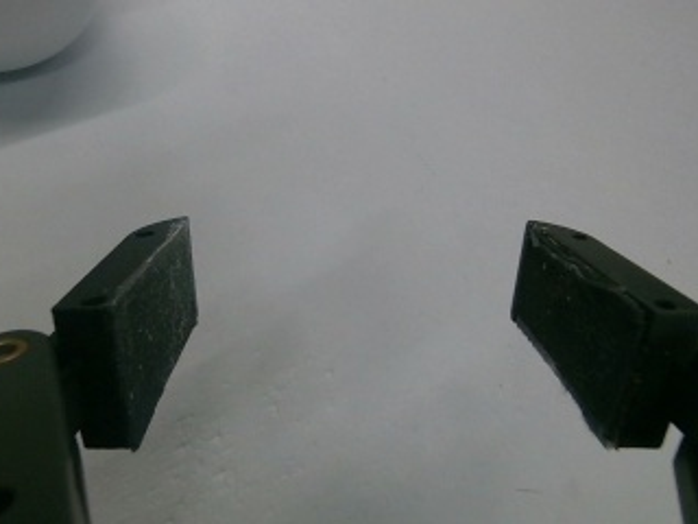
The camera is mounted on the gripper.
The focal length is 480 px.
<question>Is point 443,79 more in the foreground than point 341,221?</question>
<answer>No</answer>
<question>Along the viewing direction, how far away is point 419,330, in cm?</question>
<answer>15.8 cm</answer>
<question>Point 380,409 is how far from the camera, in cm?</question>
<answer>14.2 cm</answer>
